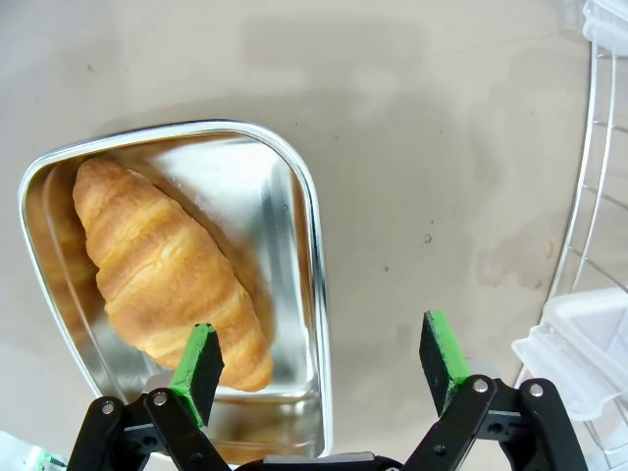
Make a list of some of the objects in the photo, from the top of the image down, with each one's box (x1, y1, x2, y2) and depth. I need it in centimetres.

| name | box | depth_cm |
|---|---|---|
| white wire rack | [549, 43, 628, 470] | 17.8 |
| silver metal tray | [19, 121, 332, 464] | 16.3 |
| croissant | [73, 158, 273, 392] | 14.0 |
| clear plastic container | [512, 288, 628, 421] | 11.4 |

